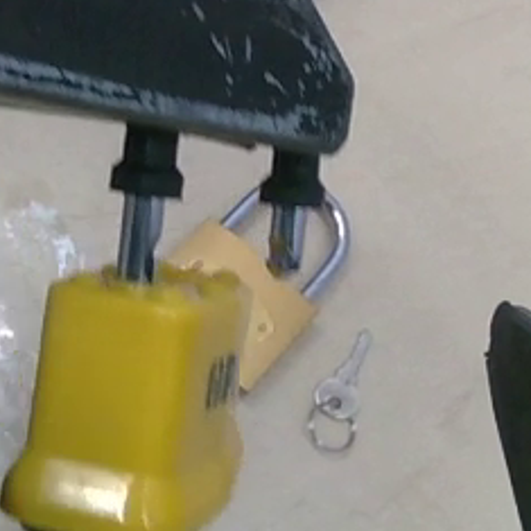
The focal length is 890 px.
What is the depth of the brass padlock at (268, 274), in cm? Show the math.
Physical span ≈ 6.3 cm
Edge pixels: (214, 220), (313, 319)
Apparent span = √((313 − 214)² + (319 − 220)²) = 140 px
Distance from the camera = focal length × physical span ÷ apparent span = 890 × 6.3 ÷ 140 = 40.0 cm
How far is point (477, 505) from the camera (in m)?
0.393
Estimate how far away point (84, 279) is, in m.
0.117
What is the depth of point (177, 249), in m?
0.400
